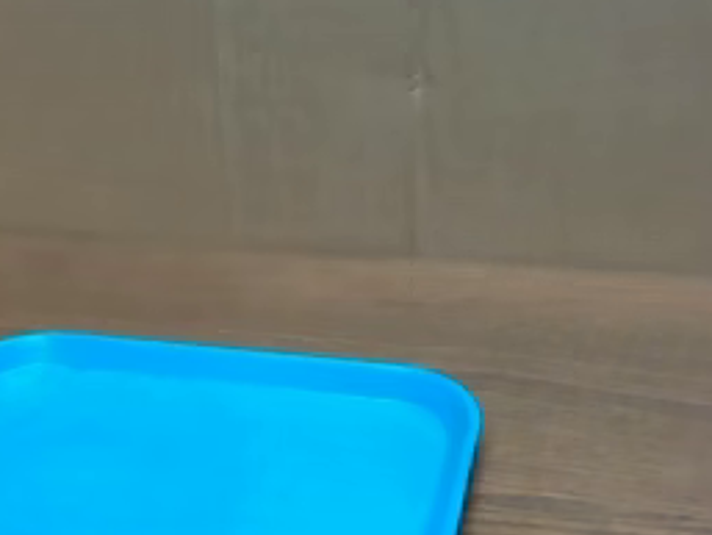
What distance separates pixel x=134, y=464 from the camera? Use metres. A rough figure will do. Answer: 0.43 meters or so.
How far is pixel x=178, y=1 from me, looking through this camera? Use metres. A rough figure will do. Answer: I'd say 0.63 meters.
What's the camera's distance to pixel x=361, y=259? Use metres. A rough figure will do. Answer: Close to 0.65 meters.
